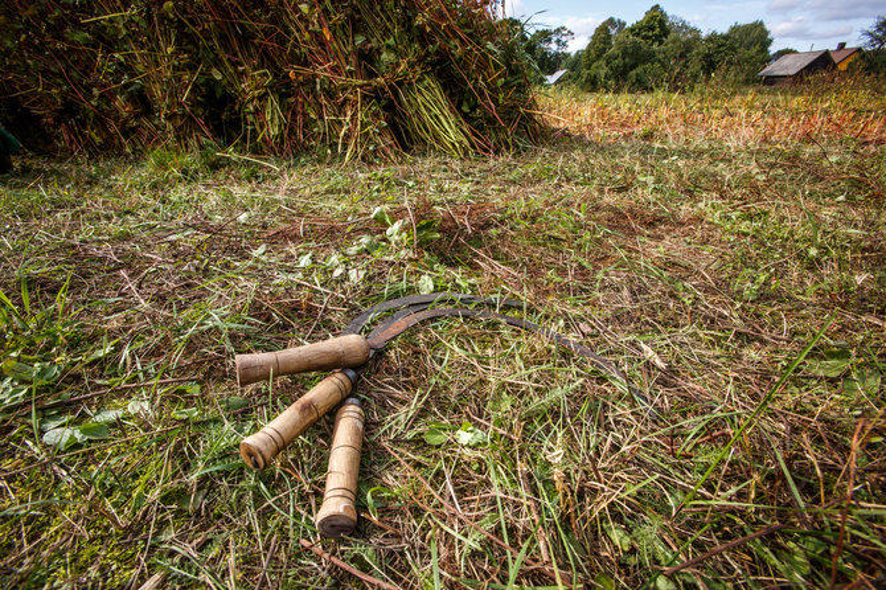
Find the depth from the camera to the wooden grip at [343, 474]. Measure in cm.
Somewhere near 38.1 cm.

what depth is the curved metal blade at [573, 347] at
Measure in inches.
16.8 in, roughly.

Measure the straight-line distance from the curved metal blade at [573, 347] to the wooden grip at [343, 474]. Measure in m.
roughly 0.233 m

